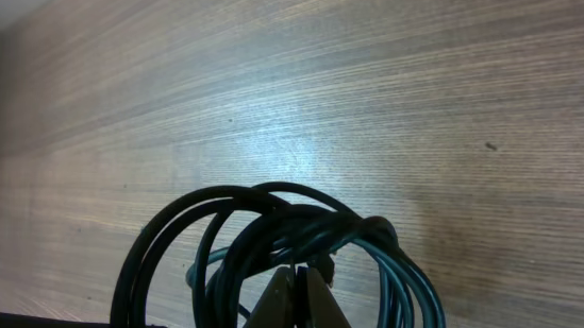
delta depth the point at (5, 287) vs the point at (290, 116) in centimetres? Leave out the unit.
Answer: 31.0
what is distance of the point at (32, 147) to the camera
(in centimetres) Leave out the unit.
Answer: 59.2
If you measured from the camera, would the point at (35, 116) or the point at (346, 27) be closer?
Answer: point at (346, 27)
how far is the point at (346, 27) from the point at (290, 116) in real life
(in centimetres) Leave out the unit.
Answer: 8.4
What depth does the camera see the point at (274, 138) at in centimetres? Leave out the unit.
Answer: 29.9
